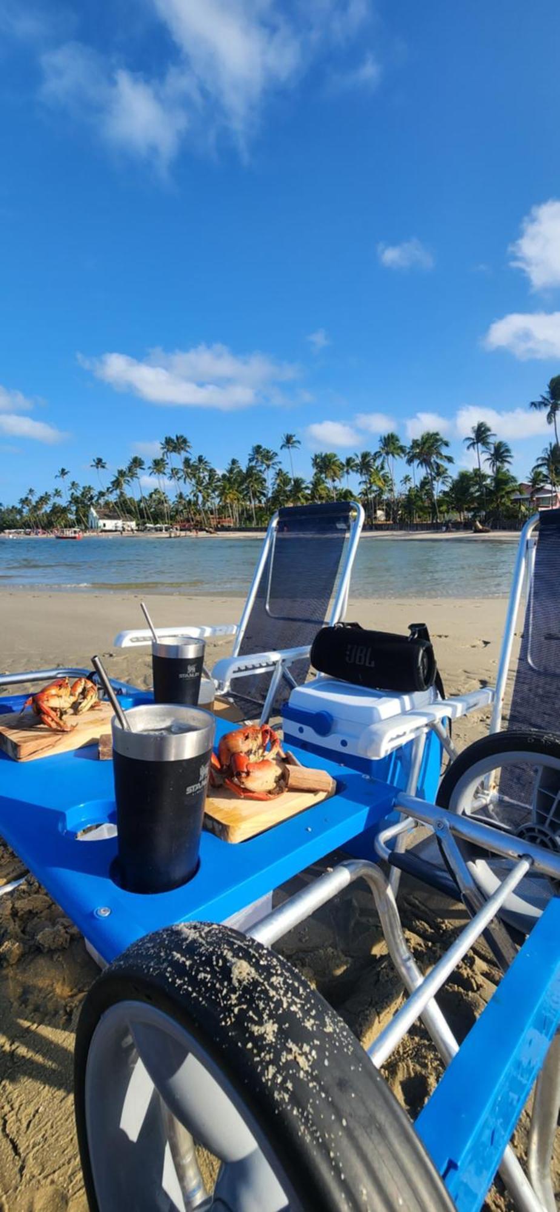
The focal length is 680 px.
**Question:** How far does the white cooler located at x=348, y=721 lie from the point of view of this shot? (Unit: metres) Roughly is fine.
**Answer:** Measured from the camera, the white cooler located at x=348, y=721 is 1.6 meters away.

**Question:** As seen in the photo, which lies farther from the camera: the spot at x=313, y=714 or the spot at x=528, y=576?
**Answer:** Depth comparison of the spot at x=313, y=714 and the spot at x=528, y=576: the farther is the spot at x=528, y=576.

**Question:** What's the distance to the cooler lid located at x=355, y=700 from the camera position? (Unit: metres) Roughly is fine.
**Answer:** The photo places the cooler lid located at x=355, y=700 at a depth of 1.6 meters.

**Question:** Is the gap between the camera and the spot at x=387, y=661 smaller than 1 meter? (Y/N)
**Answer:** N

